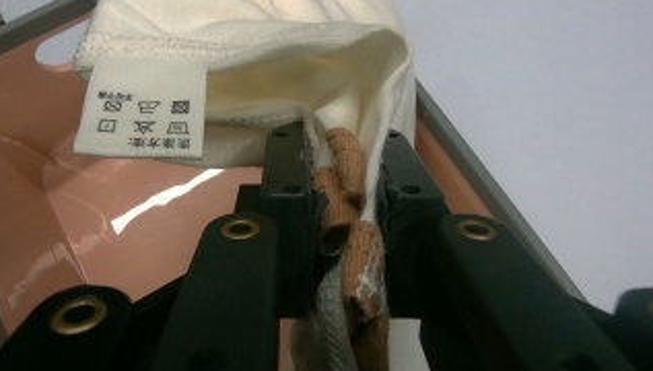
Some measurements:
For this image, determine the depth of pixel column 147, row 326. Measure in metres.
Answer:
0.067 metres
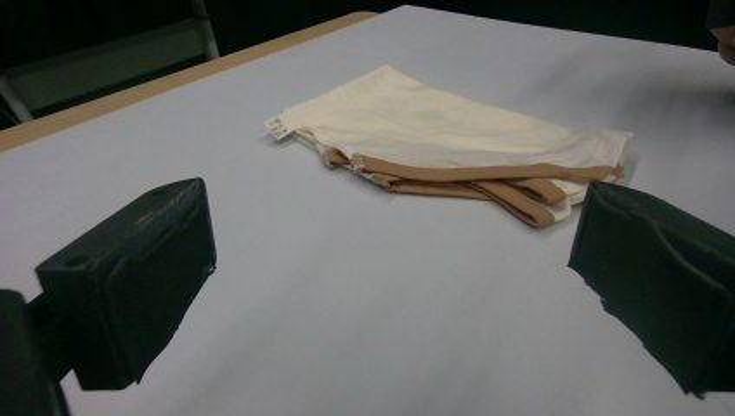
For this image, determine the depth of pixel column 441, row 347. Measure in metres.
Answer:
0.166 metres
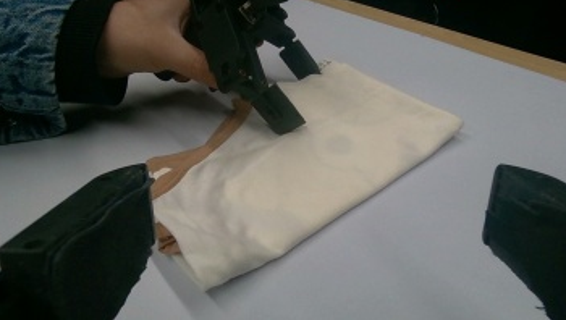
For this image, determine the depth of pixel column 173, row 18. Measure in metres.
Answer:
0.261 metres
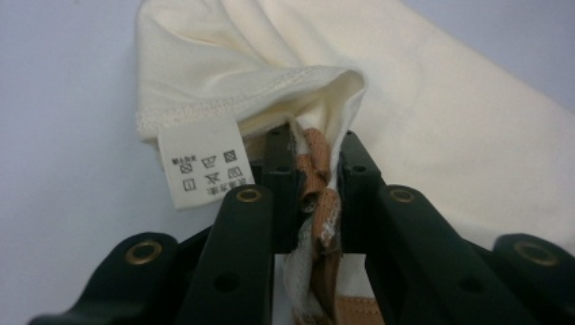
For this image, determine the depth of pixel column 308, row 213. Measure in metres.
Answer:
0.088 metres
